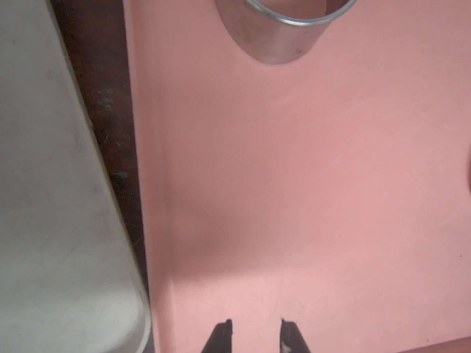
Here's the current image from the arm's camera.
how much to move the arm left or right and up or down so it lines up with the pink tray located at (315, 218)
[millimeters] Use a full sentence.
In the wrist camera view, aligning the jaws with the pink tray located at (315, 218) takes a move of 37mm to the right and 16mm up.
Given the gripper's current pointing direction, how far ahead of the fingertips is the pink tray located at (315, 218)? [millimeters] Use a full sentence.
In the gripper's forward direction, the gap from the tips to the pink tray located at (315, 218) measures 62mm.
